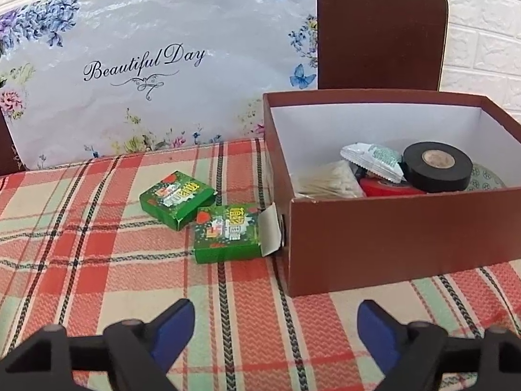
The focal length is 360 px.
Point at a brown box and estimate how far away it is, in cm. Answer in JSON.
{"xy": [422, 236], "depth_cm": 25.9}
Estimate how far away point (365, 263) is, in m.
0.275
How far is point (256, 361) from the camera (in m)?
0.247
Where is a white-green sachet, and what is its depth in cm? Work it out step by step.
Pixel: (372, 159)
Opposite edges: (347, 145), (402, 171)
Span in pixels = √((402 - 347)² + (171 - 145)²) = 61 px
Actual span ≈ 6.3 cm
Distance = focal length × actual span / span in pixels = 360 × 6.3 / 61 = 37.2 cm
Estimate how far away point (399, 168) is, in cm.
34.4
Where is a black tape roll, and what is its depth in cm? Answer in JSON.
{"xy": [437, 166], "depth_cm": 32.9}
